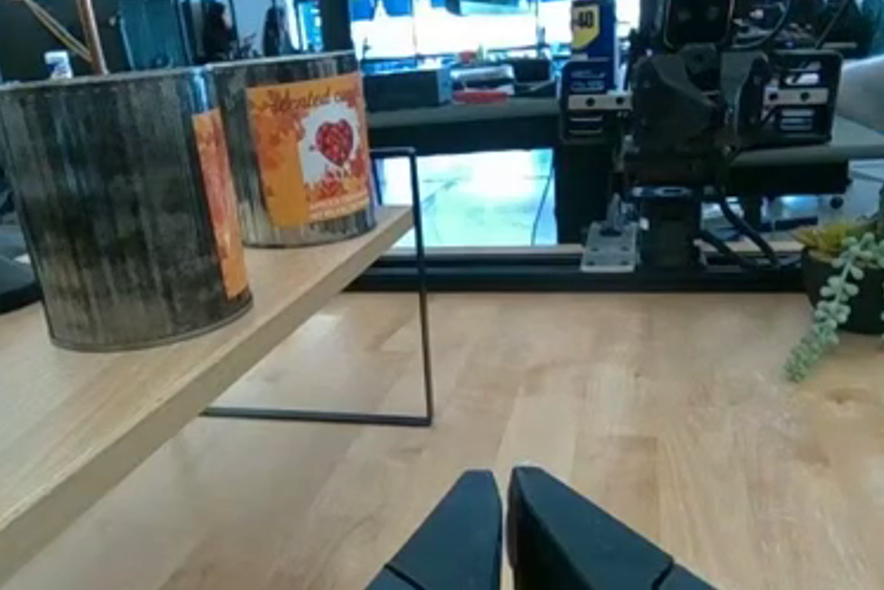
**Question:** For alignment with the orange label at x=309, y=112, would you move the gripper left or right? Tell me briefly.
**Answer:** Left, no doubt.

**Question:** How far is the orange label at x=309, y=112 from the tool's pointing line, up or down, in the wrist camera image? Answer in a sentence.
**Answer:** You need 4.2 centimeters up.

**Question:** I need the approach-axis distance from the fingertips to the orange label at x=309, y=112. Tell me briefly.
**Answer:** Estimated 28.2 centimeters.

